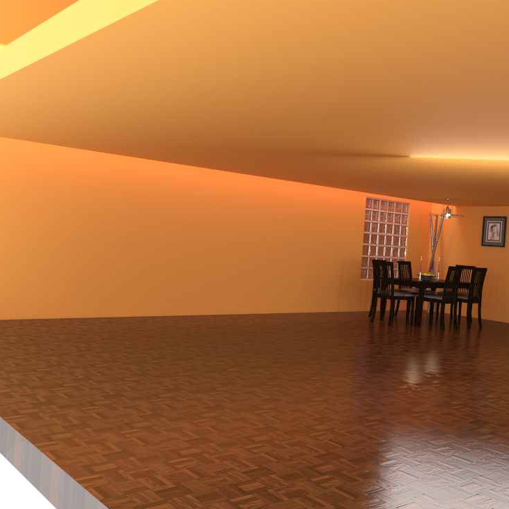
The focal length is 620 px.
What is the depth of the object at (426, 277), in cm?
834.7
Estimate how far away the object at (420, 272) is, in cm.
812.5
